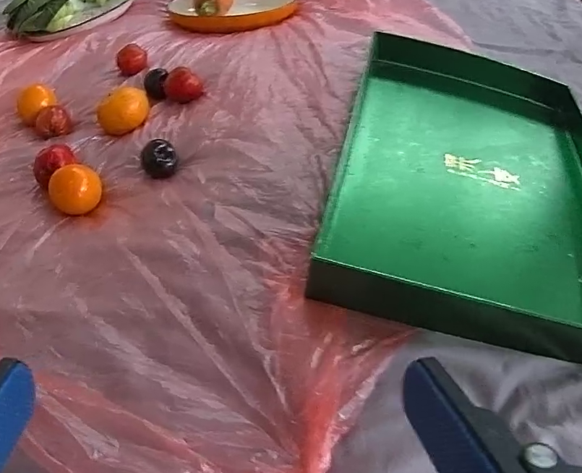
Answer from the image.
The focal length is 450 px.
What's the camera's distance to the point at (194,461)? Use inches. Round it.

7 inches

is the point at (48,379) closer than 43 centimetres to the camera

yes

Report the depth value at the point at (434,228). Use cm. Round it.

28 centimetres

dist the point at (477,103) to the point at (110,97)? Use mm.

336 millimetres

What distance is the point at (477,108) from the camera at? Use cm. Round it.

39 centimetres

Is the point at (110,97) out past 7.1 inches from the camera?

yes

